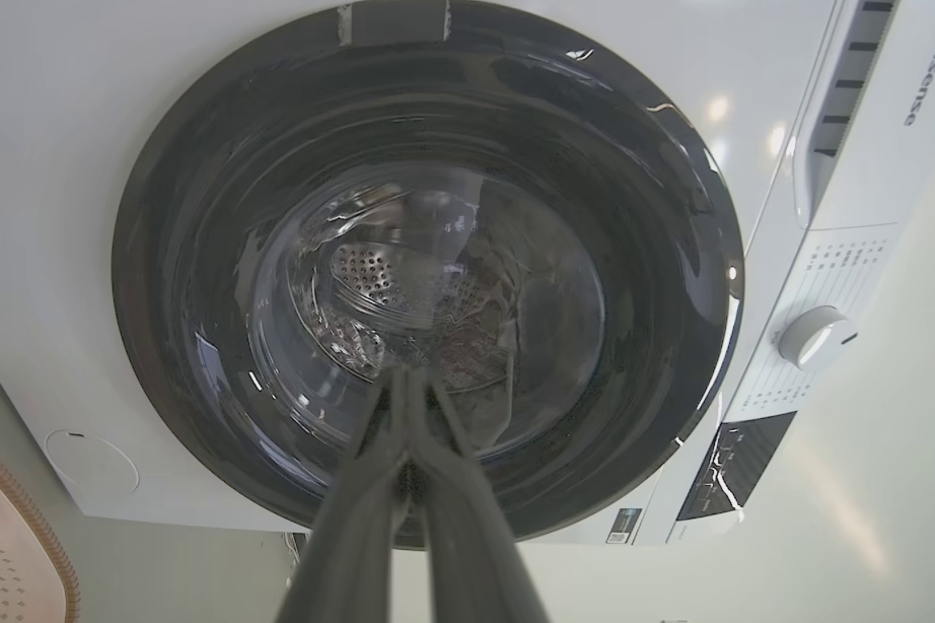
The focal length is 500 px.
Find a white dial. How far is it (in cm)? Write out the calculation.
Position in the image: (817, 335)
Opposite edges: (794, 363), (839, 311)
Span in pixels = √((839 - 794)² + (363 - 311)²) = 69 px
Physical span ≈ 4.8 cm
Depth = focal length × physical span / span in pixels = 500 × 4.8 / 69 = 34.8 cm
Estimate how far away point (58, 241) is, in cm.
38.2
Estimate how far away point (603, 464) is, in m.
0.419
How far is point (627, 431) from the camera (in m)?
0.399
